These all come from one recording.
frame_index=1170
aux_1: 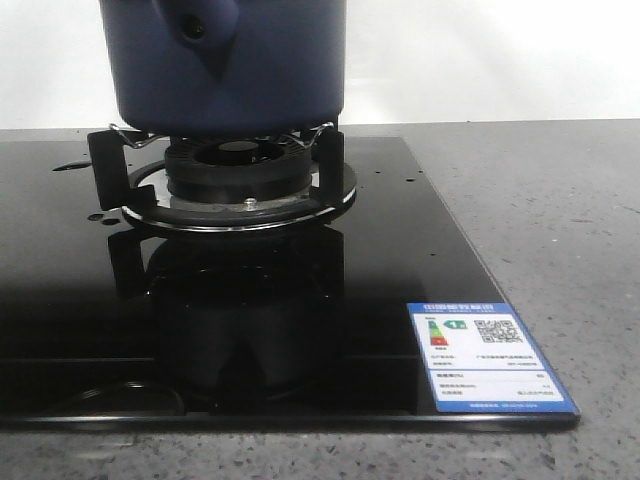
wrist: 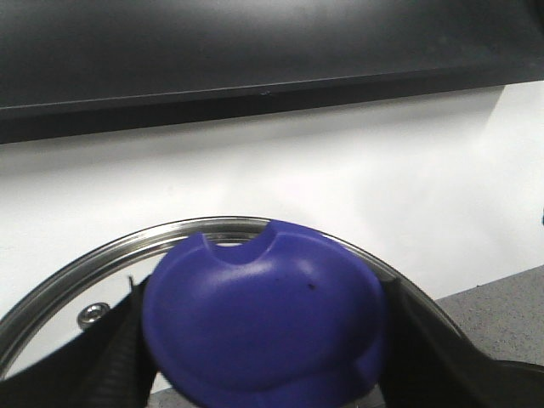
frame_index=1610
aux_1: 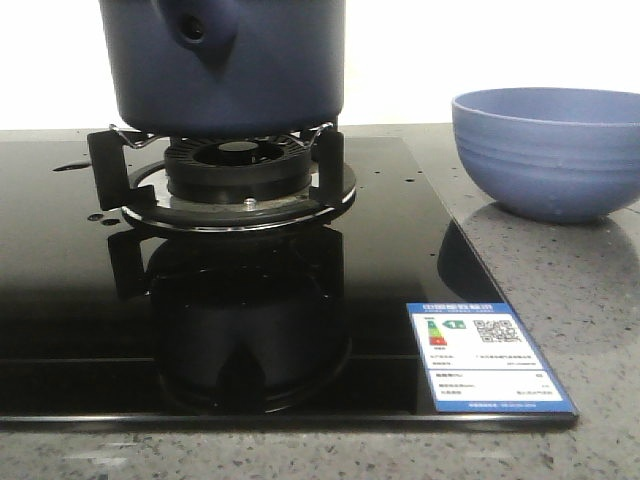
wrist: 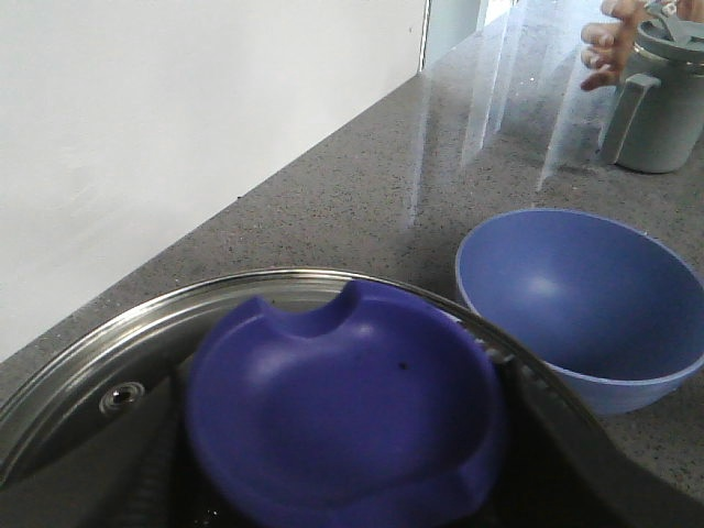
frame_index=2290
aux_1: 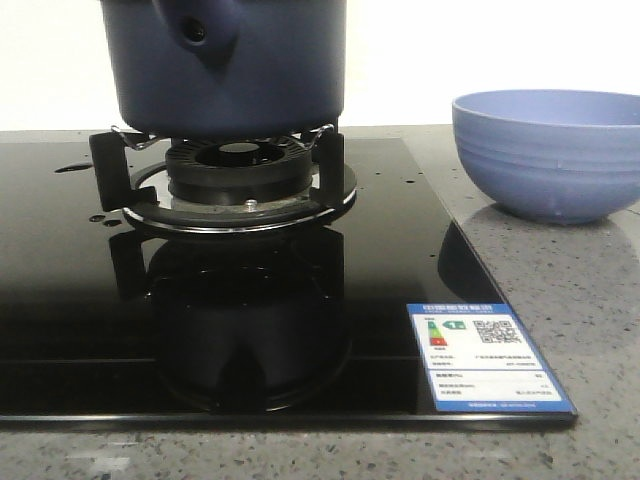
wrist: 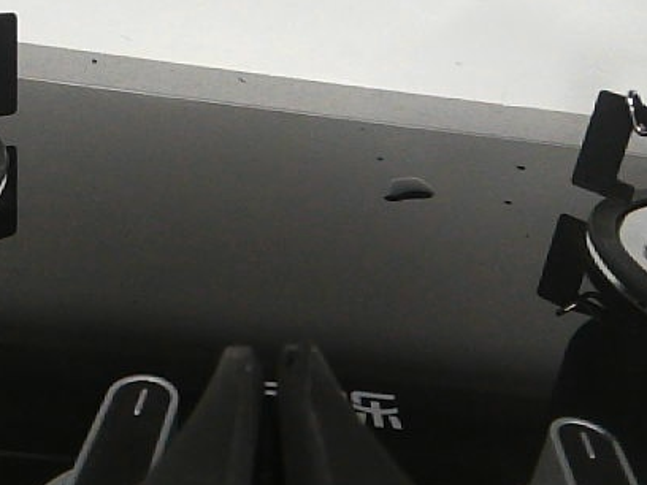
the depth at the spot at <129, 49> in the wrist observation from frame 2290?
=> 532 mm
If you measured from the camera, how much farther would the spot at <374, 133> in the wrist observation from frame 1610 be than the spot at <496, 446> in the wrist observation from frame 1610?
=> 503 mm
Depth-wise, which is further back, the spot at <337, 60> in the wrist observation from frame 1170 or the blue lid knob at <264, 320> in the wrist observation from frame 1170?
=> the spot at <337, 60> in the wrist observation from frame 1170
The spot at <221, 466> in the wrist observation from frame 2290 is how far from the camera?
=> 75 mm
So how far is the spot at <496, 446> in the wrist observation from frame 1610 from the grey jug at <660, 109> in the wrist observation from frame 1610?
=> 515 mm
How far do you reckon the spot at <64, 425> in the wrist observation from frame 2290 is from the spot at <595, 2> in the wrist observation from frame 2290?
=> 469 mm
